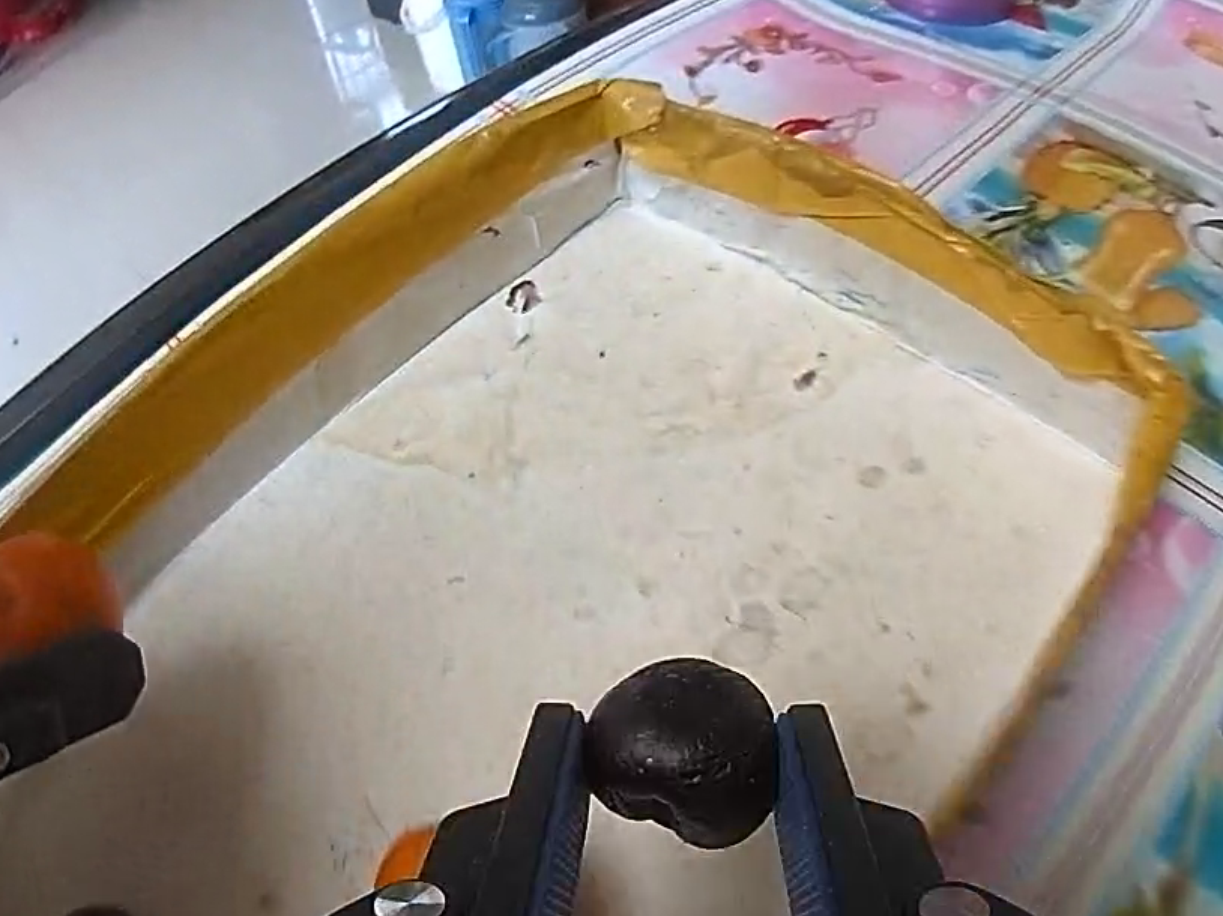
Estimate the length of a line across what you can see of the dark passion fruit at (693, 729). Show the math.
Actual size ≈ 2.3 cm
Opposite edges: (655, 825), (720, 663)
Apparent size = √((720 − 655)² + (825 − 663)²) = 175 px
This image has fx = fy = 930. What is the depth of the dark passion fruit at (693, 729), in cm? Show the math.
Distance from the camera = focal length × actual size / apparent size = 930 × 2.3 / 175 = 12.2 cm
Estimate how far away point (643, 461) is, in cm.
22.4
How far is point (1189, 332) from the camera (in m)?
0.236
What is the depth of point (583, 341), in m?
0.247
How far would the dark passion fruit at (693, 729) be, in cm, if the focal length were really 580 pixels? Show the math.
Distance from the camera = focal length × actual size / apparent size = 580 × 2.3 / 175 = 7.6 cm
